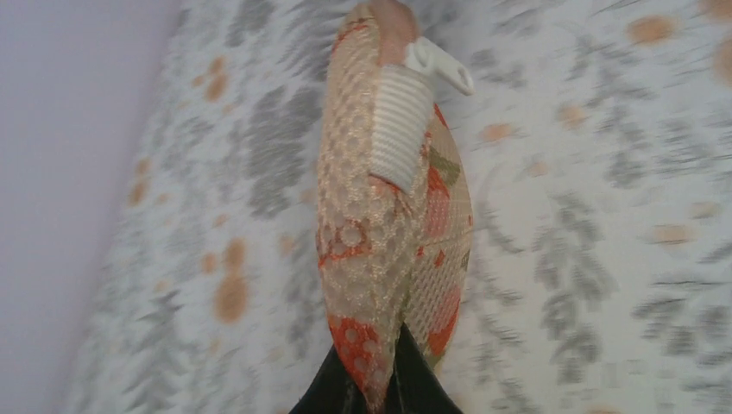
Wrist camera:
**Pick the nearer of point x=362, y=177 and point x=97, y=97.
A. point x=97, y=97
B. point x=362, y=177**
B. point x=362, y=177

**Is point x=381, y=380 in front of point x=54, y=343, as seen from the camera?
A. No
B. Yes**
B. Yes

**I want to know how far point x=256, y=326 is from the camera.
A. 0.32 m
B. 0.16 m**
A. 0.32 m

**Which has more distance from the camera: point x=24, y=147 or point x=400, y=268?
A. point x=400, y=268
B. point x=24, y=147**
B. point x=24, y=147

